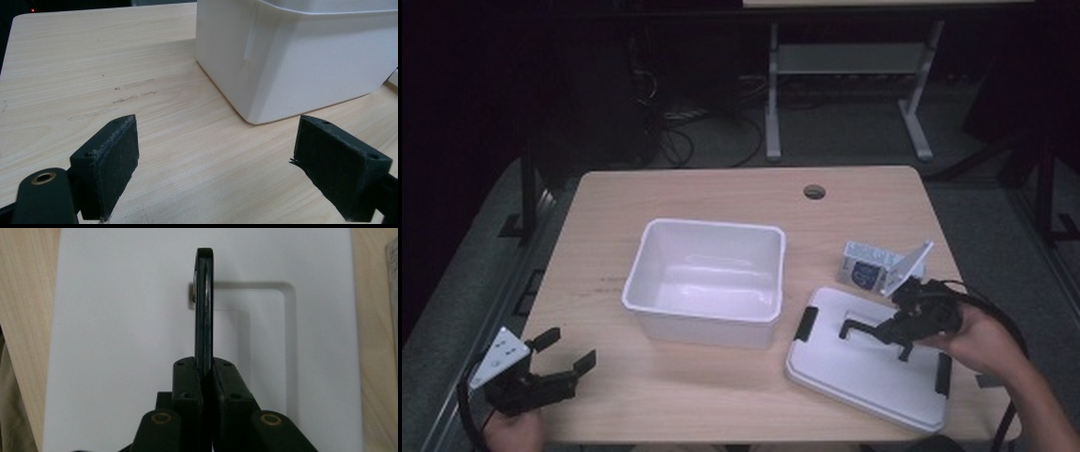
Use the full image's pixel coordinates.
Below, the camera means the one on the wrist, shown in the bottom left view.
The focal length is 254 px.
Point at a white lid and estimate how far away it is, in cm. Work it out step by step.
Pixel: (121, 336)
Edges: (49, 345), (357, 338)
Apparent span = sqrt((357 - 49)^2 + (345 - 338)^2) = 308 px
True span: about 18.9 cm
Depth = focal length * true span / apparent span = 254 * 18.9 / 308 = 15.6 cm
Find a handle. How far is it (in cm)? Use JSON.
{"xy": [204, 306], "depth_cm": 9.4}
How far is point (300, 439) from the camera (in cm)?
6.2
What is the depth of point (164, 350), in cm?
15.4
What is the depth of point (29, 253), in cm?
19.9
